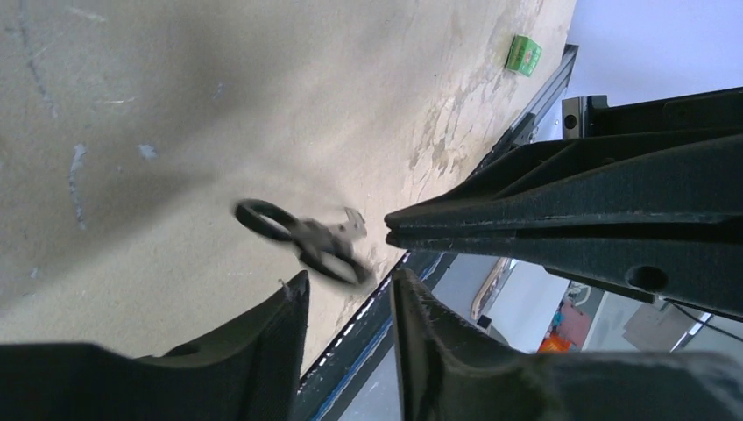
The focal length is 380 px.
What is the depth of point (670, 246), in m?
0.104
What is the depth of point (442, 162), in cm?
37.2
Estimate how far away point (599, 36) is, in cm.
61.4
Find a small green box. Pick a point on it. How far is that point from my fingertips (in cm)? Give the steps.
Where the fingertips would meet: at (357, 278), depth ≈ 14.8 cm
Small green box: at (525, 54), depth ≈ 40.0 cm
Ahead = object depth − fingertip depth = 40.0 − 14.8 = 25.2 cm
Right of the fingertips ≈ 16.6 cm
Down from the fingertips ≈ -19.5 cm
Distance = √(ahead² + right² + down²) = √(25.2² + 16.6² + (-19.5)²) = 35.9 cm
